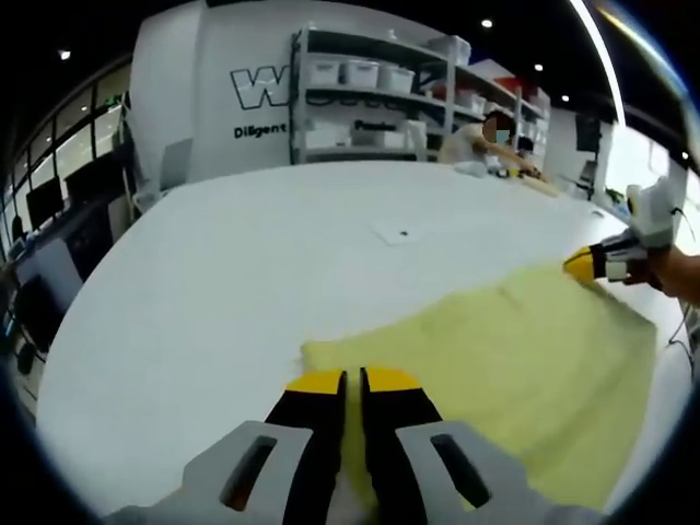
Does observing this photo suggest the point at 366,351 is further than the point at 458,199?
No

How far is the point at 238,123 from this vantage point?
175.4cm

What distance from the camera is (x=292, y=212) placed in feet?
1.13

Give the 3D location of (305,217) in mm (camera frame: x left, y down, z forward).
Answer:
(71, -65, 329)

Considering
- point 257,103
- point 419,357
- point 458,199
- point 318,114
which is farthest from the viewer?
point 318,114

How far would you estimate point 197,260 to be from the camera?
8.81 inches

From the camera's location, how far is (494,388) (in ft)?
0.33

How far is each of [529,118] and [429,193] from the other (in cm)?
471.8

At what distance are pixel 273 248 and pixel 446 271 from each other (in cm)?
18.6

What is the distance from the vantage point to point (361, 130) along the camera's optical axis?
7.585 ft

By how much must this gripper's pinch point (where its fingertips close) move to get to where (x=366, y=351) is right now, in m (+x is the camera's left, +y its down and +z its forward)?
(-0.010, 0.003, 0.006)

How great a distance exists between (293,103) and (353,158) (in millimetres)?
876

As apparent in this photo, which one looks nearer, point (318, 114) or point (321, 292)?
point (321, 292)

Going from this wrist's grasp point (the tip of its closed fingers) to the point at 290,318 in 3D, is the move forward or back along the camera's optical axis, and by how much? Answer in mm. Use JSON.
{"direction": "forward", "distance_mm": 40}

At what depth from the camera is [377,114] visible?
2.27 metres

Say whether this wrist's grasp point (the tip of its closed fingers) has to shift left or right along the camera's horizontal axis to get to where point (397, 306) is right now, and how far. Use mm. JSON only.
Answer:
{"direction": "right", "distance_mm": 36}

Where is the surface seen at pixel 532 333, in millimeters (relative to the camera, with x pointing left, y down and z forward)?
(-139, 56, 137)

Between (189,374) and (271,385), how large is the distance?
0.06m

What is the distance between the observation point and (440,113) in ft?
8.01

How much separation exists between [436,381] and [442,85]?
3.24 m

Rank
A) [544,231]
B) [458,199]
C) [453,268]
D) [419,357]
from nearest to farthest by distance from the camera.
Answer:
[419,357] < [453,268] < [544,231] < [458,199]

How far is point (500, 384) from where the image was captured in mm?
103

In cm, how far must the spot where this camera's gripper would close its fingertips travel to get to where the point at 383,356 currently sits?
2.0

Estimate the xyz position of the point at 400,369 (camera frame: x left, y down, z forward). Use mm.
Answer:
(-26, 61, 121)

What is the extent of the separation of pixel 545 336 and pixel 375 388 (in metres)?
0.15

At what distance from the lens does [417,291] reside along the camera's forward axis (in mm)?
194

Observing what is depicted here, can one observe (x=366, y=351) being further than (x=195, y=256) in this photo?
No
